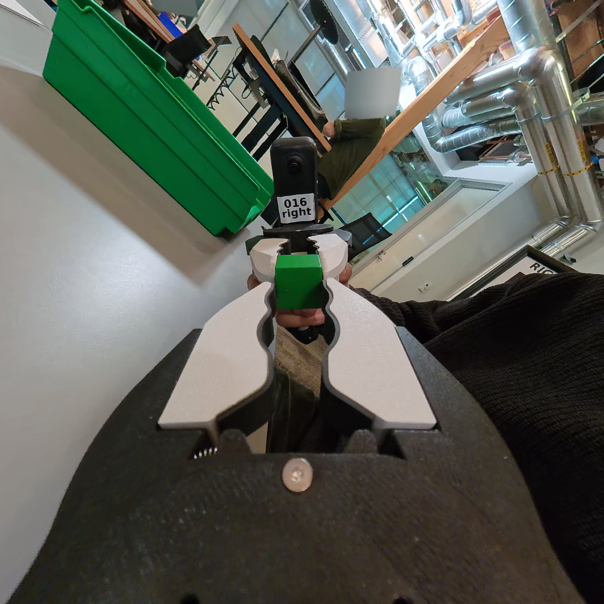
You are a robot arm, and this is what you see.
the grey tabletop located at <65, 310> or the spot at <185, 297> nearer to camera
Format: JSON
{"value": "grey tabletop located at <65, 310>"}
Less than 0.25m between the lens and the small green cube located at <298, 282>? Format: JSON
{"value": true}
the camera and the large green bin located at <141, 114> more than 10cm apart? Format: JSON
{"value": true}
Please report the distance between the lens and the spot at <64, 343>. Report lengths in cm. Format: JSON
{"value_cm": 14}
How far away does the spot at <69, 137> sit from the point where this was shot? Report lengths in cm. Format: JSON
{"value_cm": 27}
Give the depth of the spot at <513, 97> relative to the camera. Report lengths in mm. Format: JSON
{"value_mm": 2046}
